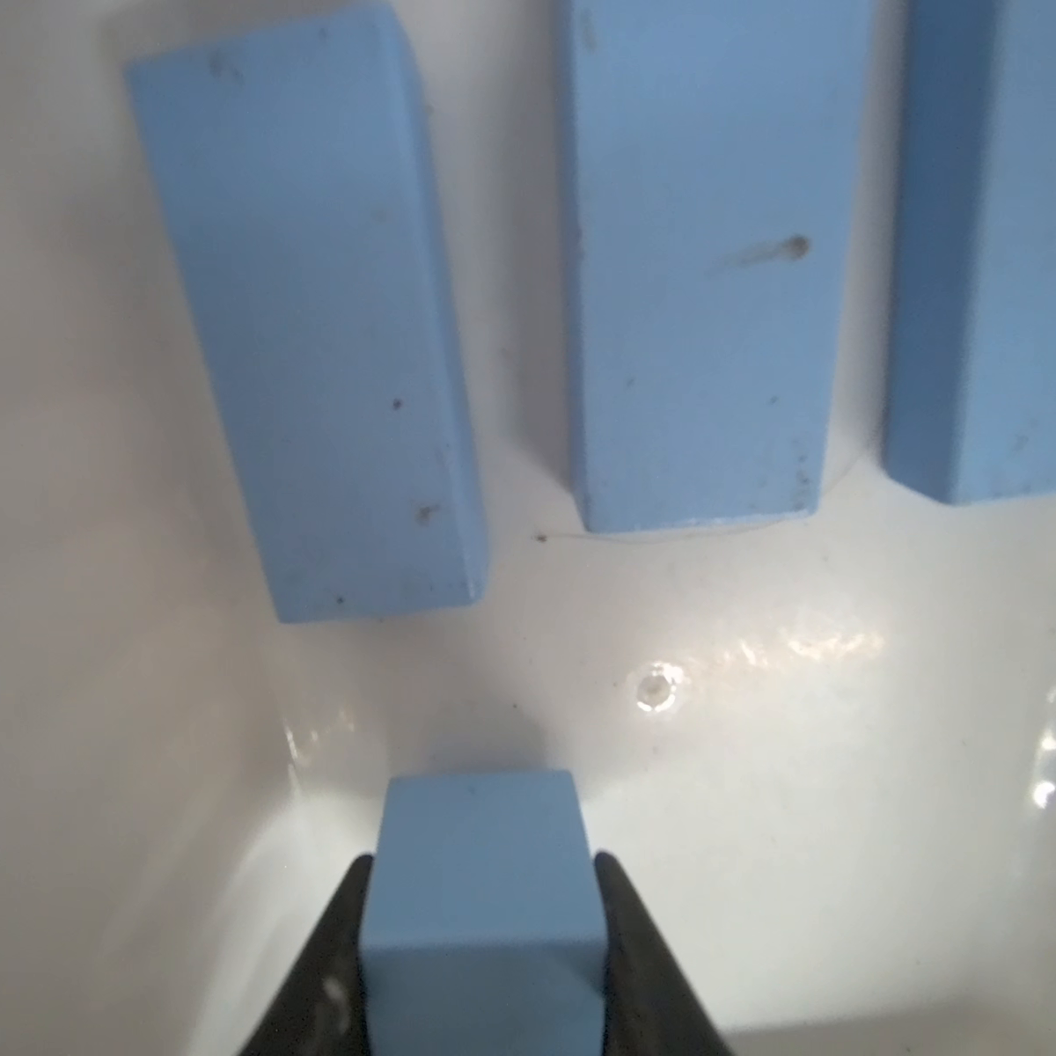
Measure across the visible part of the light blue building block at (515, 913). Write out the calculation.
True size ≈ 3.1 cm
Edge pixels: (364, 913), (603, 913)
Apparent size = 603 - 364 = 239 px
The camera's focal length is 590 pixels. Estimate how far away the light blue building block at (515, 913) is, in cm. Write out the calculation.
Distance = focal length · true size / apparent size = 590 · 3.1 / 239 = 7.7 cm
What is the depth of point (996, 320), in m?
0.065
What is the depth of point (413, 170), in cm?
6.1
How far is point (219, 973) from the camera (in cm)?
9.4
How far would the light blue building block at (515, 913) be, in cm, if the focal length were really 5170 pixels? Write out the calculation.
Distance = focal length · true size / apparent size = 5170 · 3.1 / 239 = 67.1 cm
